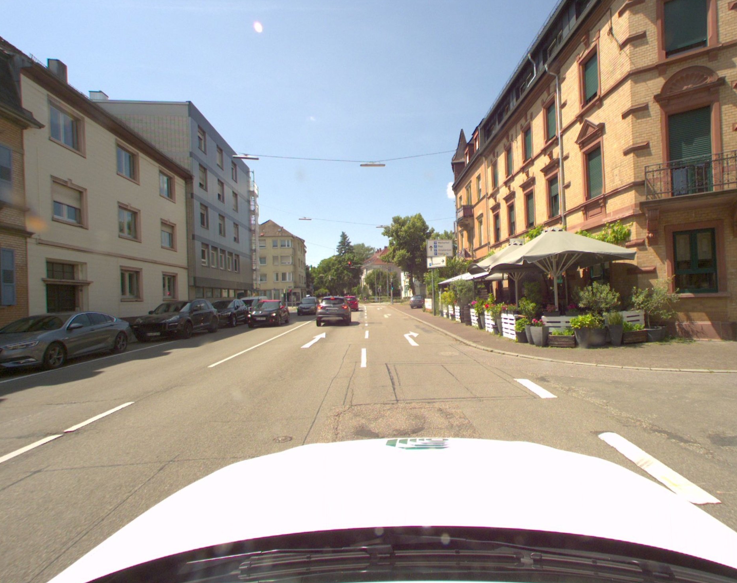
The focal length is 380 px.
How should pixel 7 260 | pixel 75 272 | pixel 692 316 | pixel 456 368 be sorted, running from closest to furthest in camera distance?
pixel 456 368 < pixel 692 316 < pixel 7 260 < pixel 75 272

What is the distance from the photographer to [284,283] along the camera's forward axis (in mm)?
69464

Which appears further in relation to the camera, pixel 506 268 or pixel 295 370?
pixel 506 268

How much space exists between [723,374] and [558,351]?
366cm

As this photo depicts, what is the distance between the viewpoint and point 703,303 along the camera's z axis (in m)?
9.90

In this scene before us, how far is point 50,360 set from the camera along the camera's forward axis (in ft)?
34.3

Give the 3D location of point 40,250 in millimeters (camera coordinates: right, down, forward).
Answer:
(-11634, -1461, 15310)

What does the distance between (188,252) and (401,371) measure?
23603 mm

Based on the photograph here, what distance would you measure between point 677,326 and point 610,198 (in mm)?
4581

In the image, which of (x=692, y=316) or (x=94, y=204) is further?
(x=94, y=204)

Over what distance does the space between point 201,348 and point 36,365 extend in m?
3.91

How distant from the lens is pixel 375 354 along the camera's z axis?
10111 millimetres

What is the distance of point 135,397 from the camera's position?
258 inches

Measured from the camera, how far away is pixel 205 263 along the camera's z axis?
97.2 feet

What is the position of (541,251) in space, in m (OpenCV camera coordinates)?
(5.16, -1.15, 10.86)

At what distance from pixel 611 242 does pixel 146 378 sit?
13.5 m

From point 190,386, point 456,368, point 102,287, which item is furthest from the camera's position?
point 102,287

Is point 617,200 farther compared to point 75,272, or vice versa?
point 75,272

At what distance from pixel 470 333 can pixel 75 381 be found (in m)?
11.7

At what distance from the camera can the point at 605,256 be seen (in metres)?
12.2

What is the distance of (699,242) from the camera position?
10458 millimetres

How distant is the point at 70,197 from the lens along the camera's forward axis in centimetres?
1725

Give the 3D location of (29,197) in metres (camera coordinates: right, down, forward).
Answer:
(-11.78, -3.25, 15.07)
